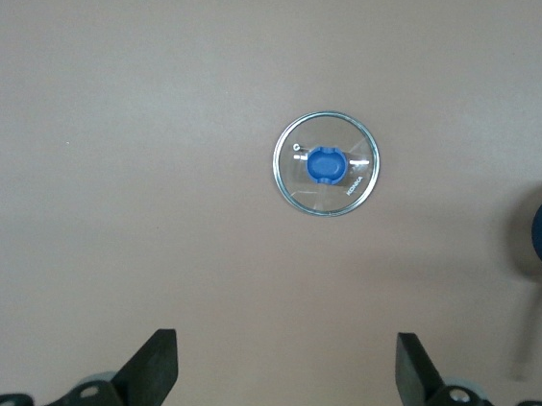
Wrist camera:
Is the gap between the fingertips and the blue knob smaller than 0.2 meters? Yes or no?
no

